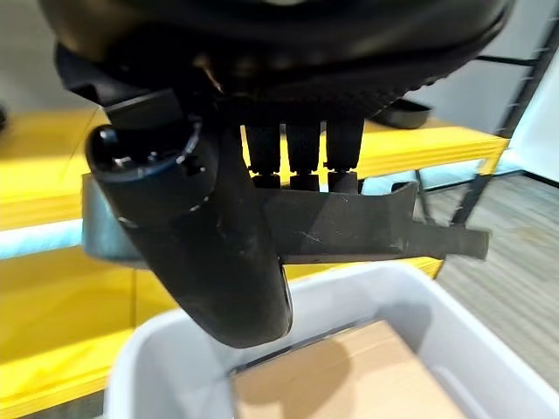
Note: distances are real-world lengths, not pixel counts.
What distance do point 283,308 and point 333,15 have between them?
7.4cm

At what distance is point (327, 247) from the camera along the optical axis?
0.09 metres

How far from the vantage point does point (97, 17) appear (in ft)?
0.13

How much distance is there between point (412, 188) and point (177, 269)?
91 millimetres

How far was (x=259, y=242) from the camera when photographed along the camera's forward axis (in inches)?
2.68

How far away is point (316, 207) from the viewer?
86mm

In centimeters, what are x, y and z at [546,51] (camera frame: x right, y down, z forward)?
(56.8, -35.0, 53.9)

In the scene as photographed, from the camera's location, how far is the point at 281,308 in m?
0.08

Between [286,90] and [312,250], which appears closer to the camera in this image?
[286,90]

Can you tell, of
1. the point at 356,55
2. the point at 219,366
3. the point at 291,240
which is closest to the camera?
the point at 356,55

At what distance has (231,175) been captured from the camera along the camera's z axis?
0.197ft

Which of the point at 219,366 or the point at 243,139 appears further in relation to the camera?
the point at 219,366

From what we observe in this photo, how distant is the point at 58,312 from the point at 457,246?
2.066ft

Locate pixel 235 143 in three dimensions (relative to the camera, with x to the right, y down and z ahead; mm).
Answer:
(-10, -18, 63)

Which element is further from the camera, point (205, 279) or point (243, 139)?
point (243, 139)

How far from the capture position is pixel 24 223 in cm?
26.8

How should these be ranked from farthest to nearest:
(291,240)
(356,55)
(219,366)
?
(219,366) → (291,240) → (356,55)

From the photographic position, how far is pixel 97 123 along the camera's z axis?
1.784 ft

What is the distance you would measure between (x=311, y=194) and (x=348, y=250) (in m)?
0.02

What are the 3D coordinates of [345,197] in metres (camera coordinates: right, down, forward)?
(0.023, -0.007, 0.091)

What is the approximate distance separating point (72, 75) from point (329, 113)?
59mm

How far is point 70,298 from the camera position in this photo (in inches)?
20.21

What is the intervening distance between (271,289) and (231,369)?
309 millimetres
